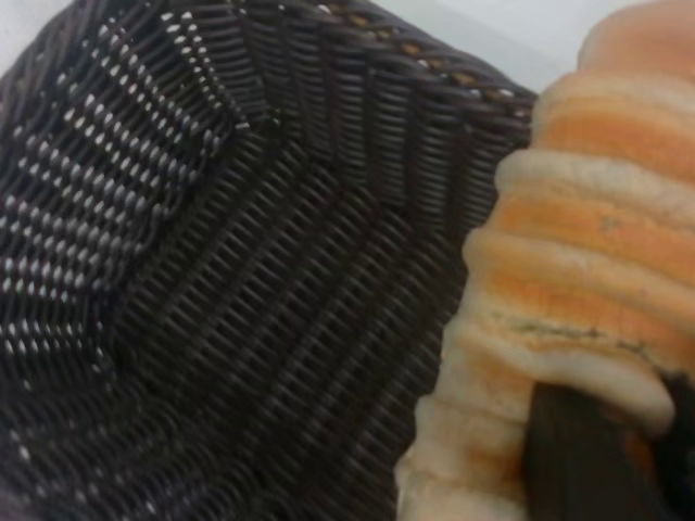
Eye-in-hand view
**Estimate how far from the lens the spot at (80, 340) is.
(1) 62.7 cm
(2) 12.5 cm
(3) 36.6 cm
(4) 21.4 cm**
(3)

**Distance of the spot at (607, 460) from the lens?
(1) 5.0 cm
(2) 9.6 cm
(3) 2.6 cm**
(2)

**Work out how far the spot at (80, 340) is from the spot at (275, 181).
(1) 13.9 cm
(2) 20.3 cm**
(1)

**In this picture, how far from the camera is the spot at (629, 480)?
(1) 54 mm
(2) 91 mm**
(2)

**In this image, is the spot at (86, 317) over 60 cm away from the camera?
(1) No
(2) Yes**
(1)

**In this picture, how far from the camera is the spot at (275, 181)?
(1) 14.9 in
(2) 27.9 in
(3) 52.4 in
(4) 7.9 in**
(1)

